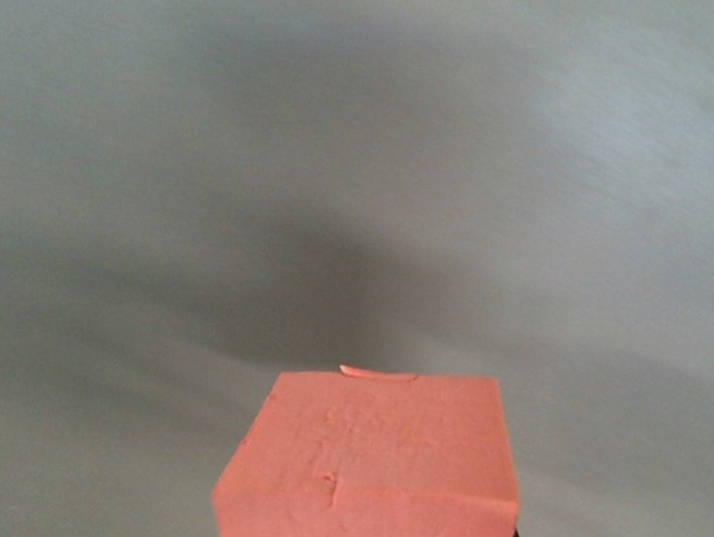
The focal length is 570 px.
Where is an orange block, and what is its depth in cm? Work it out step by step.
Pixel: (365, 496)
Edge pixels: (216, 512), (516, 512)
Apparent span = 516 − 216 = 300 px
Actual span ≈ 6.0 cm
Distance = focal length × actual span ÷ apparent span = 570 × 6.0 ÷ 300 = 11.4 cm
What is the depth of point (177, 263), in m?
0.263
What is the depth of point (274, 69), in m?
0.230
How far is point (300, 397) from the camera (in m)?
0.148
